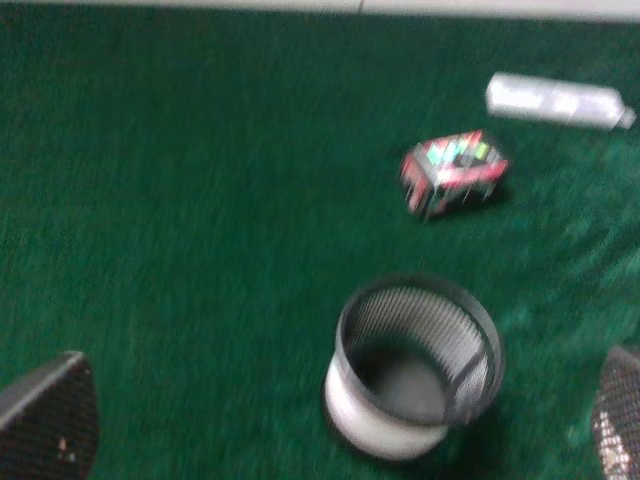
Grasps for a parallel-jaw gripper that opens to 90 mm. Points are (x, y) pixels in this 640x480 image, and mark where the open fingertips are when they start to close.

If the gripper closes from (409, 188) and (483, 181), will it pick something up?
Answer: No

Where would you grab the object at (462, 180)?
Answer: [[392, 177], [501, 193]]

